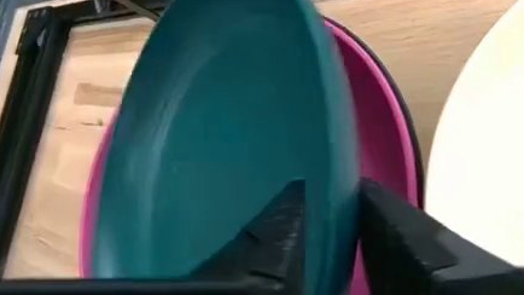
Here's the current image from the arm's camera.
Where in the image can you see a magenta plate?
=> (383,140)
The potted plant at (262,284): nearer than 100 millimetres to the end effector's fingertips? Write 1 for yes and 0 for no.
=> no potted plant visible
